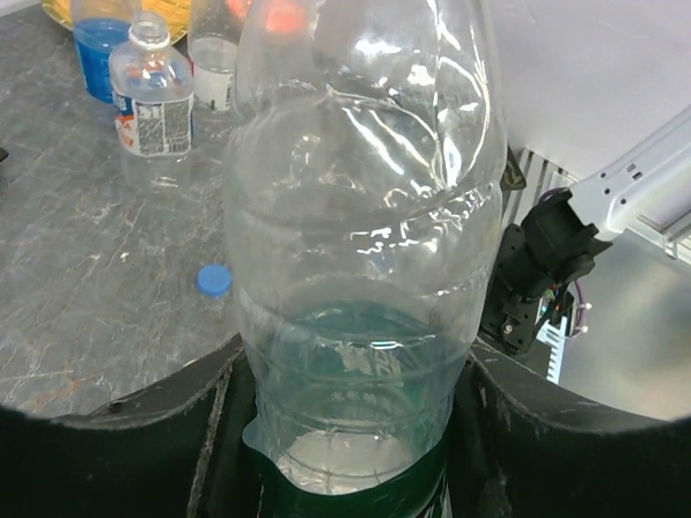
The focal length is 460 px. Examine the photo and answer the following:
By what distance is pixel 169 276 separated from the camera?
0.461 m

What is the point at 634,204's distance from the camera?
0.426 m

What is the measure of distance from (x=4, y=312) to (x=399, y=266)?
442mm

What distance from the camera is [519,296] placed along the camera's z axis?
0.561 metres

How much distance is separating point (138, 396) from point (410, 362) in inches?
1.98

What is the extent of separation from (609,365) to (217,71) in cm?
59.2

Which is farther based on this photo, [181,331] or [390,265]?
[181,331]

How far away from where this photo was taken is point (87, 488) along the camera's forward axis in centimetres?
4.8

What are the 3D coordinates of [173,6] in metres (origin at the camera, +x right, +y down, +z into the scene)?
(-0.257, -0.377, 0.681)

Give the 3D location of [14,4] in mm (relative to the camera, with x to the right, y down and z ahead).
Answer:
(-437, -337, 612)

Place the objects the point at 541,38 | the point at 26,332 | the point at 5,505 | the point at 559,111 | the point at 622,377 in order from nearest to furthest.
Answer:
the point at 5,505
the point at 26,332
the point at 622,377
the point at 541,38
the point at 559,111

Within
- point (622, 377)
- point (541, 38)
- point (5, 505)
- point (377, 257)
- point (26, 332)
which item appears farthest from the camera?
point (541, 38)

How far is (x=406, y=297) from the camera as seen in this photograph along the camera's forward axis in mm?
82

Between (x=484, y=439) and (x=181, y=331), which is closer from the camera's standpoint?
(x=484, y=439)

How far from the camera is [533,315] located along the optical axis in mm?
560

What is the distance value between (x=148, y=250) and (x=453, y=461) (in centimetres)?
43.4

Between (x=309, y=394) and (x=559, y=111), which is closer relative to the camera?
(x=309, y=394)

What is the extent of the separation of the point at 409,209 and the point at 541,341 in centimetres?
53.9

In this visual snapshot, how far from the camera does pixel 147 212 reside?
49.5 cm

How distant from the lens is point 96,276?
439 millimetres

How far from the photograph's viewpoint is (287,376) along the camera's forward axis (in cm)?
8.6

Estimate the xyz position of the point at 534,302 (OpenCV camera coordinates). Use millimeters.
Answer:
(242, 56, 570)
